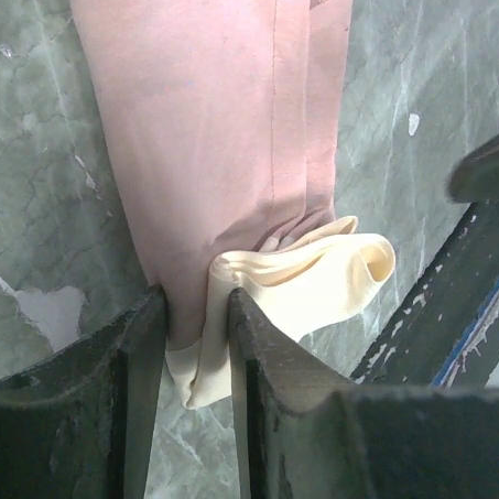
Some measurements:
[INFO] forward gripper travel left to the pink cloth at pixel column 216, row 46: 48 millimeters
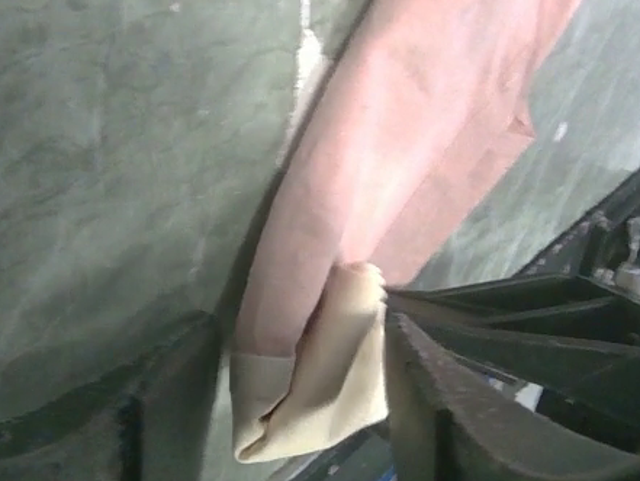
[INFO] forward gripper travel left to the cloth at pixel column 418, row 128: 51 millimeters
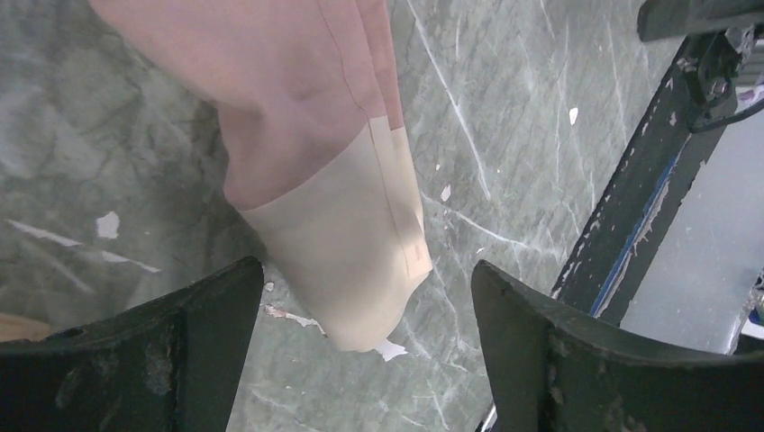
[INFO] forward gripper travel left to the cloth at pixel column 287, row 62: 33 millimeters
